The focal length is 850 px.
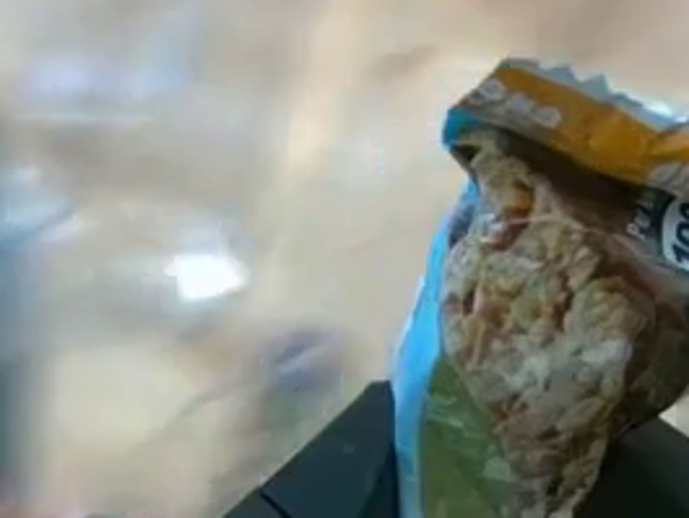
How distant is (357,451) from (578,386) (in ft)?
0.076

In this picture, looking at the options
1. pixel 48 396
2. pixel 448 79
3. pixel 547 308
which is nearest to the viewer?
pixel 547 308

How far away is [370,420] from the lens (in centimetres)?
9.2

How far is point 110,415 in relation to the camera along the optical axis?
342 mm

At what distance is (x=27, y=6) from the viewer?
40.1 centimetres

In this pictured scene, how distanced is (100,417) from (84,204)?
0.089 m

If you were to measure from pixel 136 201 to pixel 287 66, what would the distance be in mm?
85

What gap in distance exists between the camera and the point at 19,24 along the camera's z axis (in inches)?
15.85

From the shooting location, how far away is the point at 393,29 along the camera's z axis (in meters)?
0.289

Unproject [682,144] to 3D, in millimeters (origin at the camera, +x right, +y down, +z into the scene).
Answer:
(31, -11, 76)

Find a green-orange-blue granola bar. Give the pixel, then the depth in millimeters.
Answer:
(596, 326), 75 millimeters

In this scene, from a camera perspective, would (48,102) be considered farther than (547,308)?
Yes

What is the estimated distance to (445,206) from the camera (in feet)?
0.888

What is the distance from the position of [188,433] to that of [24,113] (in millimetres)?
171

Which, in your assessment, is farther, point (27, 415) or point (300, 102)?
point (27, 415)

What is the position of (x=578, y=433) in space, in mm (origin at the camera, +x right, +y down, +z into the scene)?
(22, 16, 76)

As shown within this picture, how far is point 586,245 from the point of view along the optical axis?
7.7 cm

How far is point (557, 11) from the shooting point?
0.842 ft
